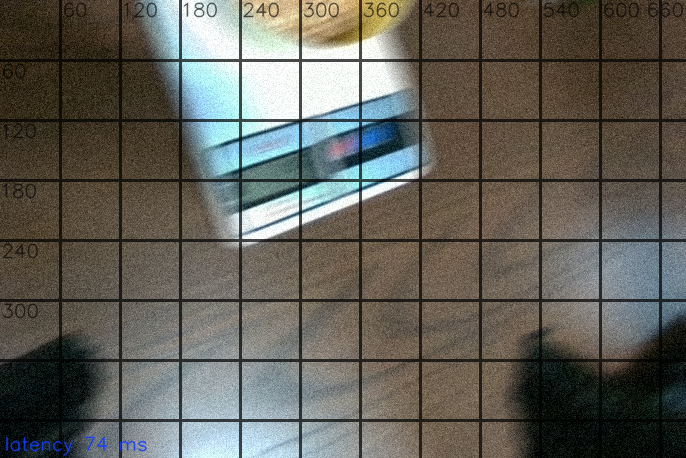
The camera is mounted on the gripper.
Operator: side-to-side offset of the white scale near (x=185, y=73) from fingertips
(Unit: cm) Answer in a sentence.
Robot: The left-right offset of the white scale near (x=185, y=73) with respect to the end effector is 7.3 cm to the left.
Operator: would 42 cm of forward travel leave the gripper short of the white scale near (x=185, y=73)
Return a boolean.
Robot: false
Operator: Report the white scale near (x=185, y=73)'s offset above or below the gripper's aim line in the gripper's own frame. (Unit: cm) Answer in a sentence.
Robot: The tool-frame vertical offset from the gripper line to the white scale near (x=185, y=73) comes out to 2.8 cm up.
